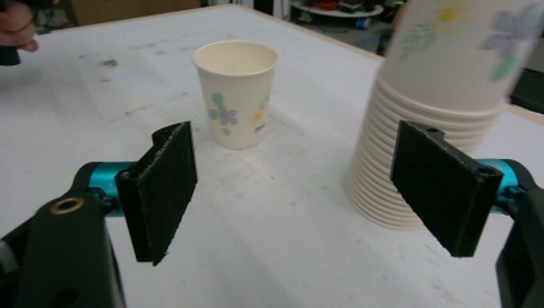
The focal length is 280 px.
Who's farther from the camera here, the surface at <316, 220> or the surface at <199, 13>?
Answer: the surface at <199, 13>
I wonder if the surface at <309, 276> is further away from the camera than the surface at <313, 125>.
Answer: no
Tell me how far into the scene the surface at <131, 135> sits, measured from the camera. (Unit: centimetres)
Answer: 27.3 centimetres
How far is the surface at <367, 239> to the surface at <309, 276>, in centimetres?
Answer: 5.2 centimetres
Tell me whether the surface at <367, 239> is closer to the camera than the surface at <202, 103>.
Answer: yes
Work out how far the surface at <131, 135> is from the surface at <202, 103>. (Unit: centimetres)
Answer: 8.7 centimetres
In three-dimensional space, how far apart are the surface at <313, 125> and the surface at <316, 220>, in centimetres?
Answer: 12.5 centimetres
